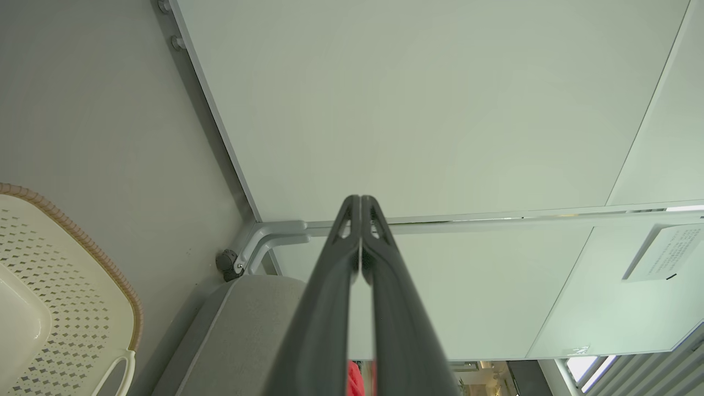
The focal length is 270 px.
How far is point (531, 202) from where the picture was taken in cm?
82.4

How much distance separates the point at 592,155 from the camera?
71.7 centimetres

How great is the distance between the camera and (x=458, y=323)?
1216 mm

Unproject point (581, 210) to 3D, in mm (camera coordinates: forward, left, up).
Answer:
(830, -727, -64)

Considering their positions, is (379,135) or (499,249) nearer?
(379,135)

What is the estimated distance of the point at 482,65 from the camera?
1.995 feet

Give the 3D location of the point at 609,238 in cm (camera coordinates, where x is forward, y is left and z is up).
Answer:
(88.8, -88.2, -16.7)

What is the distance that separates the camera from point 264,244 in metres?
0.944

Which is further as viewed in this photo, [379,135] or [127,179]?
[379,135]

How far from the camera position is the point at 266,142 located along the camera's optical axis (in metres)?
0.763

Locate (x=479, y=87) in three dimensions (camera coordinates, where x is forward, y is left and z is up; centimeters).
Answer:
(63.7, -30.6, 24.6)

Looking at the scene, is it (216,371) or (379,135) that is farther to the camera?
(379,135)

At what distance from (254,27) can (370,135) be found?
14.67 inches

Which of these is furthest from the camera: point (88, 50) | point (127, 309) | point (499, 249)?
point (499, 249)

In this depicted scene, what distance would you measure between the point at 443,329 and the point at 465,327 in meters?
0.100

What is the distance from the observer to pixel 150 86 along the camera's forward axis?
23.26 inches

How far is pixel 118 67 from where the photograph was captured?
51.3 centimetres

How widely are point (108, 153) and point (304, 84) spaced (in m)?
0.431

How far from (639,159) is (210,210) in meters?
1.227

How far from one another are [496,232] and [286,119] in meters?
0.764

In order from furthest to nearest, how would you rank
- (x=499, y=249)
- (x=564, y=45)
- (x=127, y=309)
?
(x=499, y=249), (x=564, y=45), (x=127, y=309)

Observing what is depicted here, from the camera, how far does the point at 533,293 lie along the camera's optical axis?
3.501 feet

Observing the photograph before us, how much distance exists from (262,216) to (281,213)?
72 millimetres
